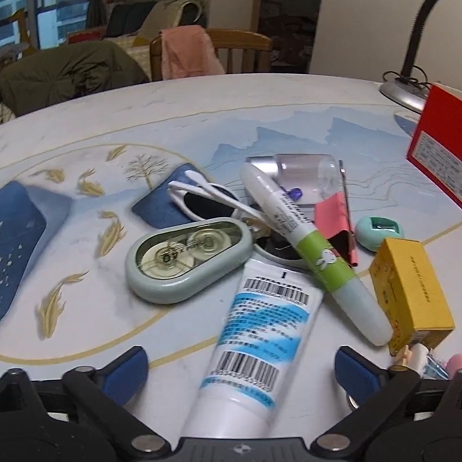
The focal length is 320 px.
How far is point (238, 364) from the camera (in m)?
0.131
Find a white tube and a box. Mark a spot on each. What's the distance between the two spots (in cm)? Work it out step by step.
White tube: at (276, 304), depth ≈ 16.4 cm
Box: at (409, 293), depth ≈ 16.1 cm
Difference across the image ≈ 7.7 cm
Depth difference = 16.4 - 16.1 = 0.3 cm
Distance = sqrt(difference across the image^2 + depth difference^2) = sqrt(7.7^2 + 0.3^2) = 7.7 cm
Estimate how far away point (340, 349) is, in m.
0.135
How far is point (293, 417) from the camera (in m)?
0.144
